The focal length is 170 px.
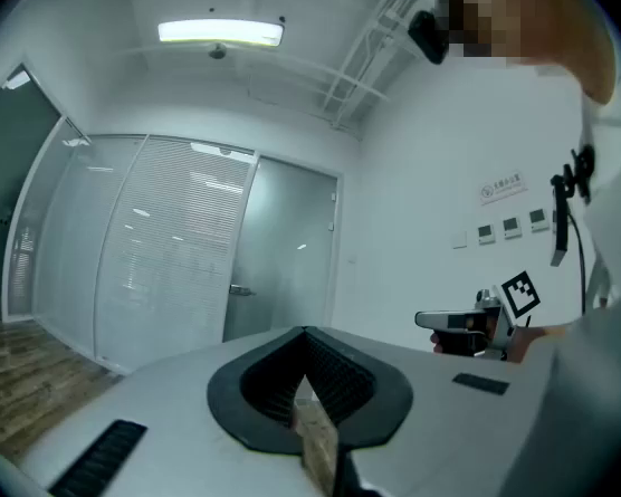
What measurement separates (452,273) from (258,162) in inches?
67.02

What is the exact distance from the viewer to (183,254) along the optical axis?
1.114m

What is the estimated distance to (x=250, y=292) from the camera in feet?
4.215

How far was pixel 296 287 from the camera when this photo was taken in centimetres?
141.6

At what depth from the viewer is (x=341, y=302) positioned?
4.804 feet

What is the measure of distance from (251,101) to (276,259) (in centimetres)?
182.3

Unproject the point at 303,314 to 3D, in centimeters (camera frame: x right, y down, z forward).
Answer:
(-5.9, 57.1, 140.1)

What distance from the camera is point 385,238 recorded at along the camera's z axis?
127.9cm

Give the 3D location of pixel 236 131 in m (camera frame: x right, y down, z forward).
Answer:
(-0.722, -1.170, 1.376)

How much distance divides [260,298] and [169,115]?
2.116 metres

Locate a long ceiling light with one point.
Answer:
(219, 32)

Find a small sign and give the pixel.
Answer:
(503, 185)

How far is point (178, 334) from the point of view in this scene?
1019 millimetres

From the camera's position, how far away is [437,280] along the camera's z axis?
831 mm

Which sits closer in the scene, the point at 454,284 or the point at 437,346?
the point at 437,346

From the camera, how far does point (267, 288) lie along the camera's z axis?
1.334 meters

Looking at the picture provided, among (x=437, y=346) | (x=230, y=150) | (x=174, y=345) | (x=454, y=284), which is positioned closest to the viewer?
(x=437, y=346)

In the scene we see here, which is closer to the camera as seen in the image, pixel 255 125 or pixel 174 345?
pixel 174 345

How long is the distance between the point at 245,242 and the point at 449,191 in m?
1.487
